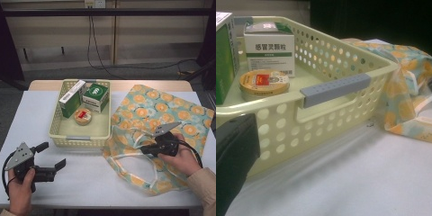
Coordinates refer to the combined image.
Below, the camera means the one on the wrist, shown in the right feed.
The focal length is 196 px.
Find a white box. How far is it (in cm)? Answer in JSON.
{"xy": [269, 49], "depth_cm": 31.0}
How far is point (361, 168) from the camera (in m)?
0.200
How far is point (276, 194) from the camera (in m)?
0.167
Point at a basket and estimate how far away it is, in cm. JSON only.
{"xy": [338, 85], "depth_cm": 16.9}
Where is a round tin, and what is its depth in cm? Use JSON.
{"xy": [264, 84], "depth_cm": 27.5}
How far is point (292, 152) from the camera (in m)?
0.196
